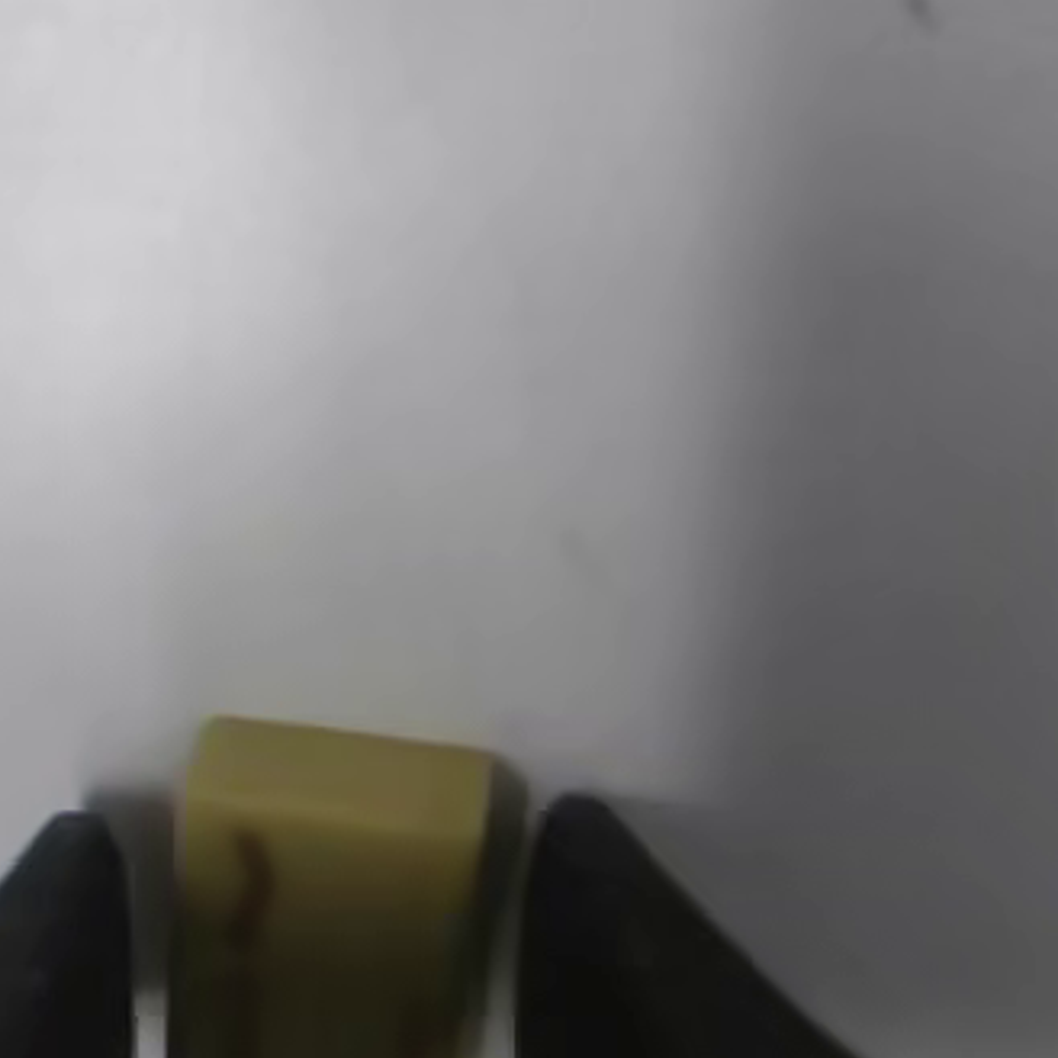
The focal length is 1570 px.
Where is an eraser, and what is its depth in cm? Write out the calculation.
Position in the image: (316, 950)
Edge pixels: (173, 942), (474, 974)
Size in pixels = sqrt((474 - 173)**2 + (974 - 942)**2) = 303 px
True size ~ 2.0 cm
Distance from the camera = focal length * true size / size in pixels = 1570 * 2.0 / 303 = 10.4 cm
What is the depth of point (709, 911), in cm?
11.5
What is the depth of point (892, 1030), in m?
0.117
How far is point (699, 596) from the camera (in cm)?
10.6
